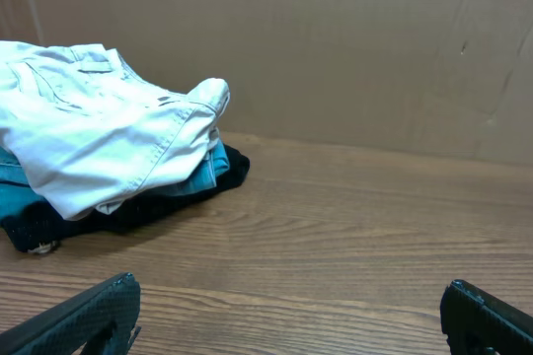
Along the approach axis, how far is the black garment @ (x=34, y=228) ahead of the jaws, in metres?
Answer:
0.175
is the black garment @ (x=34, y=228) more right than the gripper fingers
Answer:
no
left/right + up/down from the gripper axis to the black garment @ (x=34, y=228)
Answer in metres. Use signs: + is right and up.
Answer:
-0.243, -0.100
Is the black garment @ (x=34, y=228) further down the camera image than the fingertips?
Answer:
no
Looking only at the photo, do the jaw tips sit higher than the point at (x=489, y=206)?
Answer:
no
